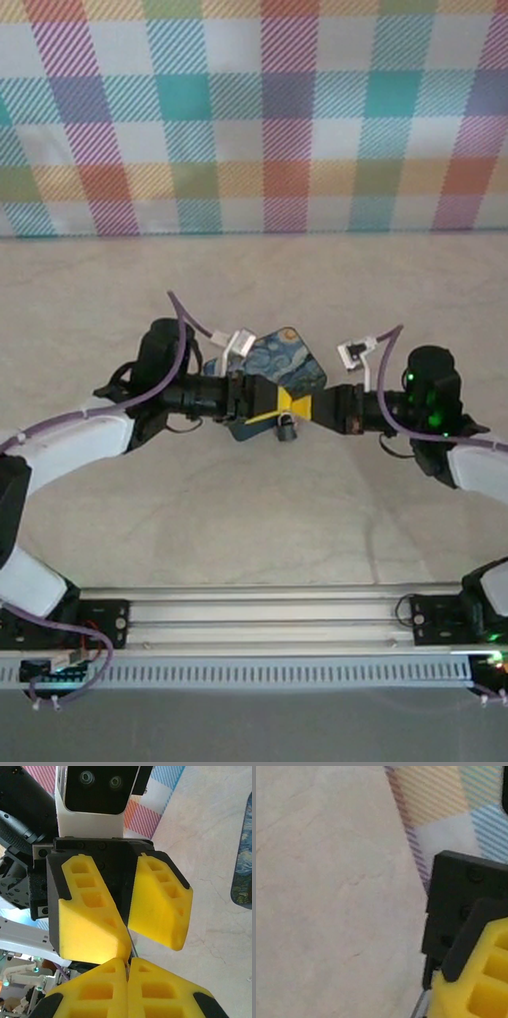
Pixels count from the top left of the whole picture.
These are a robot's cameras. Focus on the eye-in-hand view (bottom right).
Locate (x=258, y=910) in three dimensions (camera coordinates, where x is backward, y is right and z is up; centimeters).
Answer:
(-32.2, -8.7, -1.4)

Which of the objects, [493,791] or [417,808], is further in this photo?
[417,808]

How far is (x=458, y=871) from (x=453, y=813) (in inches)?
20.54

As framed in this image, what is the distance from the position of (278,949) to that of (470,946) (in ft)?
0.761

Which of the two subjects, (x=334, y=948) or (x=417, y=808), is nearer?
(x=334, y=948)

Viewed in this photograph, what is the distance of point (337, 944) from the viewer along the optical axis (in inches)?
15.89

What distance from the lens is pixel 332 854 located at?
43.1 cm

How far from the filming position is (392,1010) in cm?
47.2

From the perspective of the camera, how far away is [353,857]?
466mm

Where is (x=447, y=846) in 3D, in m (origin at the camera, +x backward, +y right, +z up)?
(-0.684, 0.099, 0.068)

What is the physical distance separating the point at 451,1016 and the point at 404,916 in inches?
17.77

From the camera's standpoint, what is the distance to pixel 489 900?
0.137 meters

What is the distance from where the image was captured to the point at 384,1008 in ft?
1.497

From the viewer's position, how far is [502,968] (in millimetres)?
118

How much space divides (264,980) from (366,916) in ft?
0.573

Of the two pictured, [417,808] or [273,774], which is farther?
[417,808]

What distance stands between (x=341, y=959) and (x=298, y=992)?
7.2 cm

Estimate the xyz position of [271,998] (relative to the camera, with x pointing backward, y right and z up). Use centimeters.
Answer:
(-31.0, -7.8, -7.5)

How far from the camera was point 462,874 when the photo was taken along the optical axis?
0.158 meters

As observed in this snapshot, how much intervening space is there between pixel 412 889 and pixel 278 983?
1.021 feet

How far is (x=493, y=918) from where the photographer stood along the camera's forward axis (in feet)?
0.429

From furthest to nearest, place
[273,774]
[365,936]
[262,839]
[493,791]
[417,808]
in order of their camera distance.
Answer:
1. [417,808]
2. [493,791]
3. [365,936]
4. [273,774]
5. [262,839]

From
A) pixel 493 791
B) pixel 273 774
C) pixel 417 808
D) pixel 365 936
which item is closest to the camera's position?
pixel 273 774
